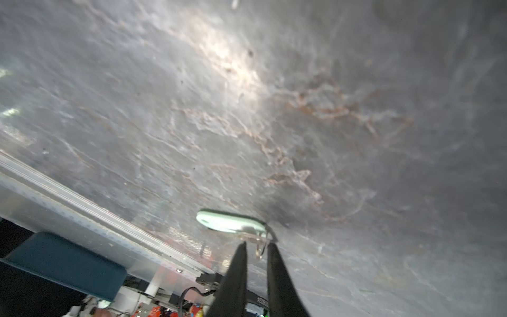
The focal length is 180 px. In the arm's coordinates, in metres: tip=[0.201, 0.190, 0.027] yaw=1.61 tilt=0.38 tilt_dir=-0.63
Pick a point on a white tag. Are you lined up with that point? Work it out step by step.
White tag: pixel (230, 222)
Going straight down, the gripper lands at: (260, 225)
Offset right in the image ≈ -0.019 m
Offset up in the image ≈ -0.004 m
Image right, in the arm's axes = (cos(yaw), sin(yaw)) = (cos(1.61), sin(1.61)) = (-0.039, 0.999)
Image up, in the arm's axes = (-sin(yaw), cos(yaw)) = (-0.999, -0.039)
Move = offset right × image right + offset up × image up = -0.019 × (-0.039, 0.999) + (-0.004) × (-0.999, -0.039) = (0.005, -0.019) m
Target = tip + move = (0.201, 0.190) + (0.005, -0.019) = (0.206, 0.171) m
Distance to move = √(0.005² + (-0.019)²) = 0.01965 m
Lined up (within 0.02 m)? 0.01965 < 0.02, so yes
